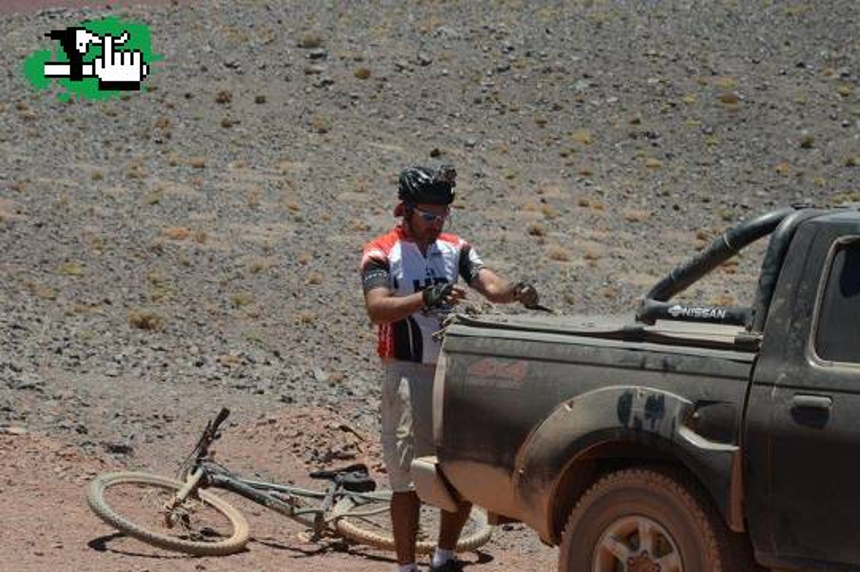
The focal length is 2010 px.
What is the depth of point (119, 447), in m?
12.61
